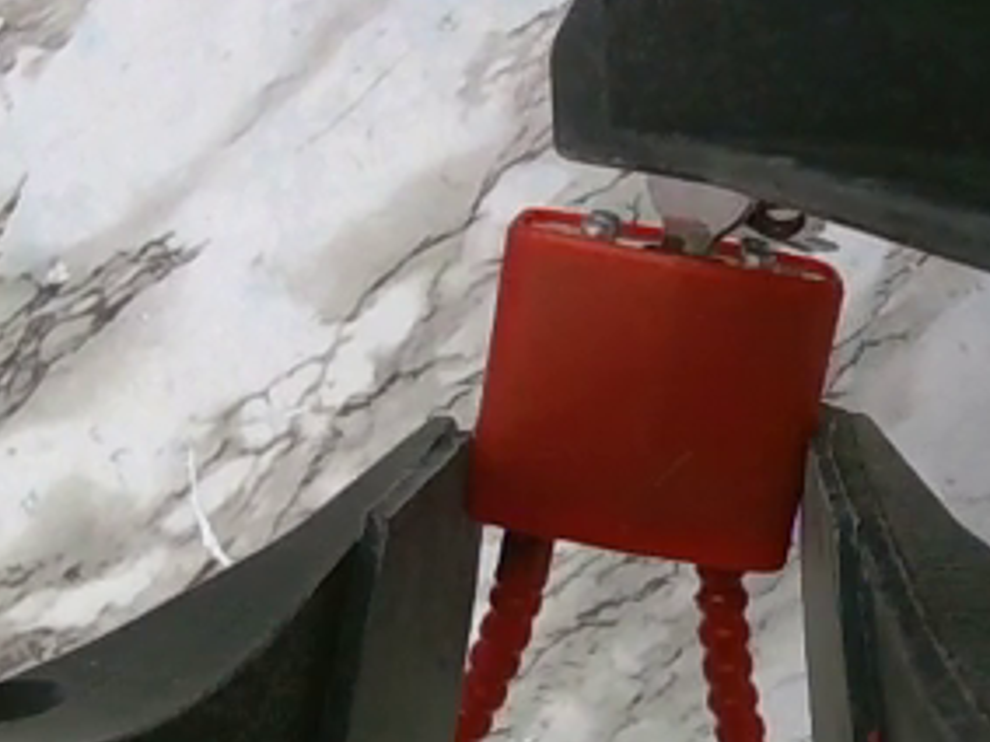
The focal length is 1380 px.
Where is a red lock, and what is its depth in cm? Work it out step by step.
Position in the image: (659, 376)
Endpoints: (492, 364), (816, 421)
Apparent span = sqrt((816 - 492)^2 + (421 - 364)^2) = 329 px
Actual span ≈ 3.2 cm
Distance = focal length * actual span / apparent span = 1380 * 3.2 / 329 = 13.4 cm
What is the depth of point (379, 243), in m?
0.314
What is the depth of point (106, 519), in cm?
30.2
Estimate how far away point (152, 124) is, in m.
0.342
